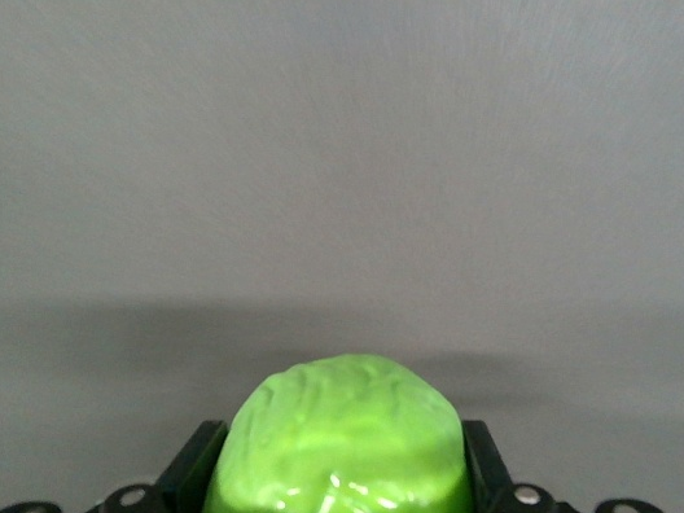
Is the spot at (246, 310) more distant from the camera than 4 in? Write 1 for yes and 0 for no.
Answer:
1
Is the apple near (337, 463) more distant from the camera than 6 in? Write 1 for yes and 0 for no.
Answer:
0
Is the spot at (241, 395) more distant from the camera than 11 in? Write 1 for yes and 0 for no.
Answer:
0
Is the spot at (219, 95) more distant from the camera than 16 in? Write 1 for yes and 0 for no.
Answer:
0
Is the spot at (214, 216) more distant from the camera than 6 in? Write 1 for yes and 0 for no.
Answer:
1
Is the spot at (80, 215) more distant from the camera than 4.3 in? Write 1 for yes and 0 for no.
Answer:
1
